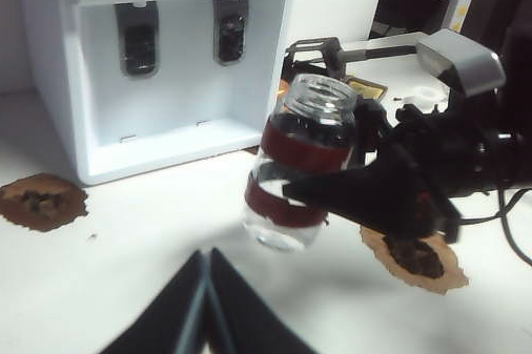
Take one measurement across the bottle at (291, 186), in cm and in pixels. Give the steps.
Physical span ≈ 12.9 cm
Endpoints: (272, 247), (328, 77)
Span in the image = √((328 - 272)² + (247 - 77)²) = 179 px
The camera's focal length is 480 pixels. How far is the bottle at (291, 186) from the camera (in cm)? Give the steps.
Distance = focal length × physical span / span in the image = 480 × 12.9 / 179 = 34.6 cm
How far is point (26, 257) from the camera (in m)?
0.461
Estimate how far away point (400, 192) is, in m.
0.300
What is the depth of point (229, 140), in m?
0.607
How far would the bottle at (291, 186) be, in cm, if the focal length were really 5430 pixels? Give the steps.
Distance = focal length × physical span / span in the image = 5430 × 12.9 / 179 = 391.3 cm
